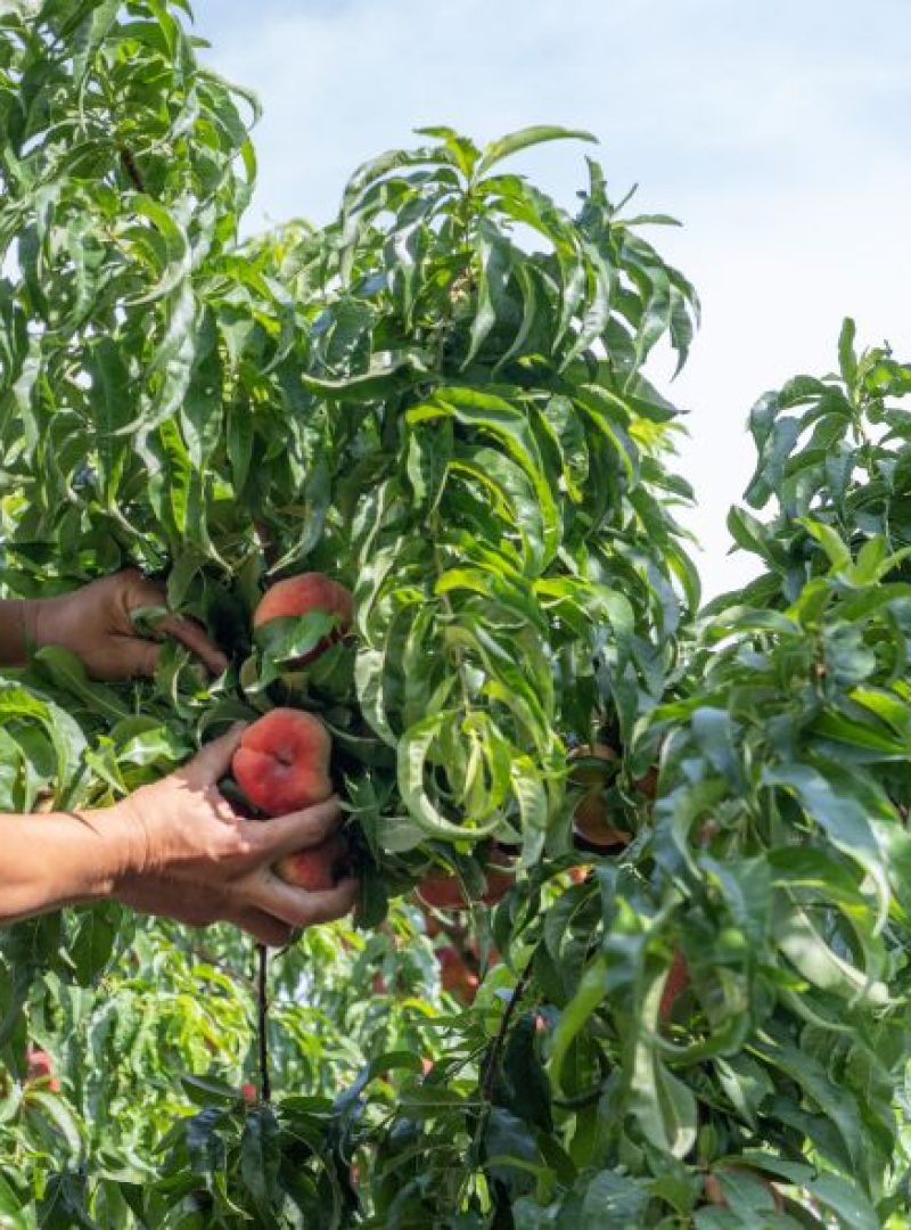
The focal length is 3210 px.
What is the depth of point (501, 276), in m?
2.001
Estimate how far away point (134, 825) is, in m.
2.051
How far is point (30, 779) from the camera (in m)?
2.024
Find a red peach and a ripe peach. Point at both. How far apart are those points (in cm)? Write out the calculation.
Red peach: pixel (284, 762), depth ≈ 206.8 cm
Ripe peach: pixel (592, 797), depth ≈ 211.1 cm
Gap in the image plane ≈ 20.2 cm
Depth gap = 211.1 − 206.8 = 4.3 cm
Straight-line distance = √(gap in the image plane² + depth gap²) = √(20.2² + 4.3²) = 20.7 cm
